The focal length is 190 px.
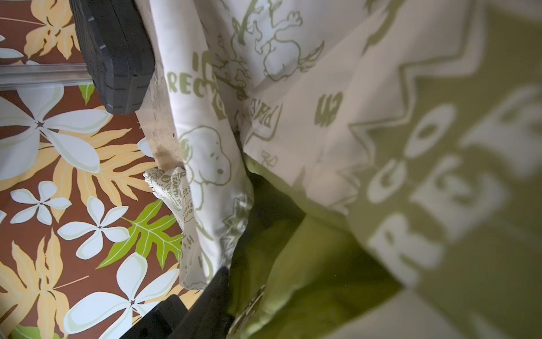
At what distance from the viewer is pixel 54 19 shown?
33.6 cm

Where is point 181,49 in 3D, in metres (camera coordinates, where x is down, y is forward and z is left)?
(-0.052, 0.088, 0.041)

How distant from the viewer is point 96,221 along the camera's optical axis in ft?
1.696

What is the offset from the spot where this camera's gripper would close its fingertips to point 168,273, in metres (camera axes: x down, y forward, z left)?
(0.273, 0.537, 0.336)

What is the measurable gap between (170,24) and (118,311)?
2.437ft

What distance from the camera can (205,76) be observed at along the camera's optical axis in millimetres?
95

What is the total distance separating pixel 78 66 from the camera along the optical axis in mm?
479

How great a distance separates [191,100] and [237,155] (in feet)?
0.116

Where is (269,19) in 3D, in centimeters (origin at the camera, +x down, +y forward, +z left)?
(-7.4, 10.1, 0.0)

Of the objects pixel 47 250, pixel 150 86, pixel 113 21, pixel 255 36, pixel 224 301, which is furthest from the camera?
pixel 47 250

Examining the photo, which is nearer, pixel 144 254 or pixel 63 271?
pixel 63 271

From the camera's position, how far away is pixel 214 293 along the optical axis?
7.5cm

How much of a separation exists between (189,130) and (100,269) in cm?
66.0

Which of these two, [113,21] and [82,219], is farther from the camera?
[82,219]

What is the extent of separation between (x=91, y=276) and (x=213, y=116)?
0.674 meters

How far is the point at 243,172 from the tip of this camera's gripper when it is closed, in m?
0.055

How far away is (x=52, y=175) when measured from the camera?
18.41 inches

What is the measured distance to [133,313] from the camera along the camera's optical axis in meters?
0.563

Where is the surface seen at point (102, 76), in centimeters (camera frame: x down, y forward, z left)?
(-14.4, 31.8, 28.1)

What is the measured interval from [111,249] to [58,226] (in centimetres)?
12.6

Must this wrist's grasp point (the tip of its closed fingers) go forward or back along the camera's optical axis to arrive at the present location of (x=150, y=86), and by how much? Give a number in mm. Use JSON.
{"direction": "forward", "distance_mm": 273}

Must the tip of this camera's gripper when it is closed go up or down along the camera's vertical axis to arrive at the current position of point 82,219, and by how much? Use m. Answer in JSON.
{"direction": "down", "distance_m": 0.073}

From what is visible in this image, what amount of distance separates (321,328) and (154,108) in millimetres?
451

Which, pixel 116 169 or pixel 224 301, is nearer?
pixel 224 301

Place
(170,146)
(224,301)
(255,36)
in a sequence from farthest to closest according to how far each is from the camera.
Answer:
(170,146) → (255,36) → (224,301)

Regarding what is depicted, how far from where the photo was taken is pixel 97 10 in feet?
0.827

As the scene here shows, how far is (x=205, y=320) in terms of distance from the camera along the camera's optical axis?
0.064m
